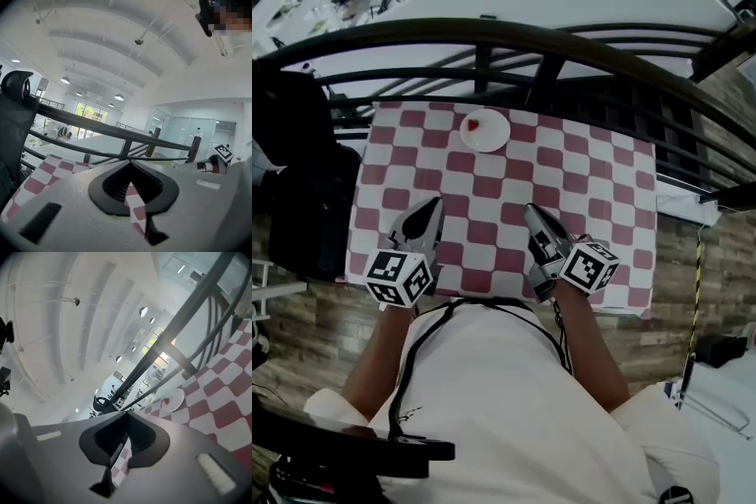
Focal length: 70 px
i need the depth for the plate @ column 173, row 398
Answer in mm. 416 mm
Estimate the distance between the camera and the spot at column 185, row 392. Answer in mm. 358 mm
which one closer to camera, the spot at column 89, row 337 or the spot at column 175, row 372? the spot at column 175, row 372
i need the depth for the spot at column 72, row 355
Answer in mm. 3268 mm
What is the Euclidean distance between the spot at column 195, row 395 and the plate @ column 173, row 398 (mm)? 151 mm
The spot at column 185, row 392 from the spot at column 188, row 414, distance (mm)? 147 mm
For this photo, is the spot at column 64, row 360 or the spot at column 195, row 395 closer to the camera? the spot at column 195, row 395
